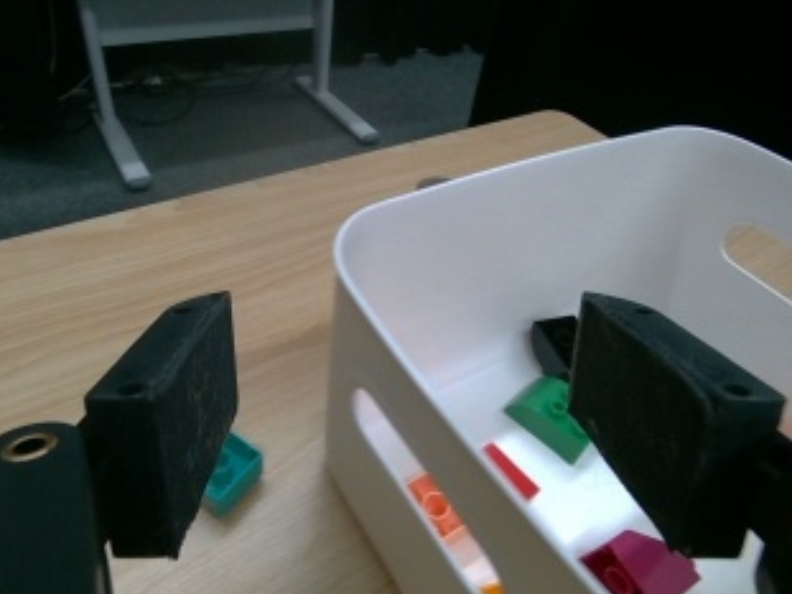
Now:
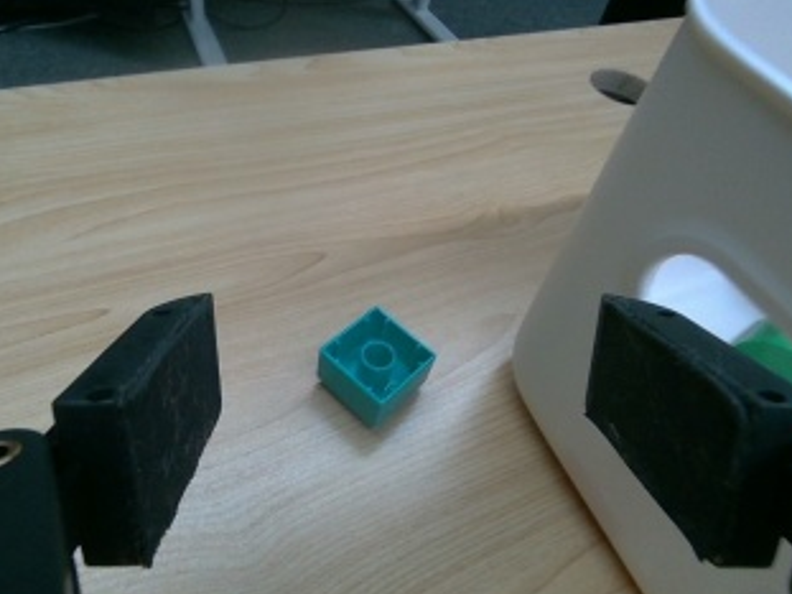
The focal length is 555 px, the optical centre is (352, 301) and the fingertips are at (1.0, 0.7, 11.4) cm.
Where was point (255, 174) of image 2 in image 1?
[131, 313]
